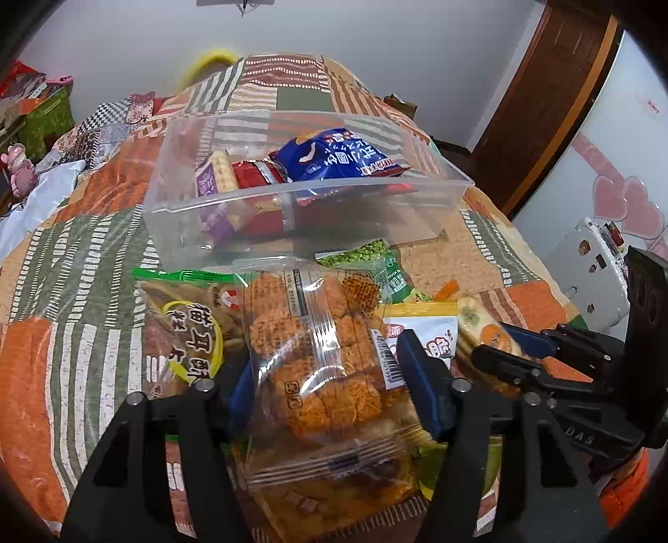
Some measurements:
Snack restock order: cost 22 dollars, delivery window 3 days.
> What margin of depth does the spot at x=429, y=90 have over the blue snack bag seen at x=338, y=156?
The spot at x=429, y=90 is farther by 1.285 metres.
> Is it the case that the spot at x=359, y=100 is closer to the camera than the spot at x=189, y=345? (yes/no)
No
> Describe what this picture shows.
A black gripper is over several packaged snacks on a patterned cloth, with a clear plastic bin holding more snacks behind them.
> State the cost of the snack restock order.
The snack restock order costs 22 dollars.
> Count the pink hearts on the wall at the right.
There are two pink hearts on the wall.
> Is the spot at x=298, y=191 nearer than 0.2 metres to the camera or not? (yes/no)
Yes
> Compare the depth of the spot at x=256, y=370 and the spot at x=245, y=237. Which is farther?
The spot at x=245, y=237 is further.
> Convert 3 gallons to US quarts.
3 gallons is 12 US quarts.
